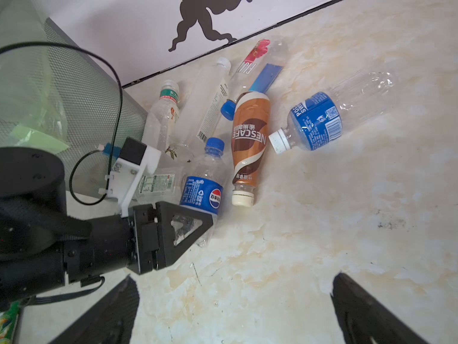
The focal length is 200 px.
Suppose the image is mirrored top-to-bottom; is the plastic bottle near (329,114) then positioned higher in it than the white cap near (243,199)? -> no
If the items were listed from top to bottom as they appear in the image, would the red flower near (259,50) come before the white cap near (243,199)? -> yes
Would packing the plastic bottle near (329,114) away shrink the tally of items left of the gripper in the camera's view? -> no
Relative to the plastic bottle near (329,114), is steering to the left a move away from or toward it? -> away from
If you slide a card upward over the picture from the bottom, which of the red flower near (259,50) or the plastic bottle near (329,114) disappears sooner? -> the plastic bottle
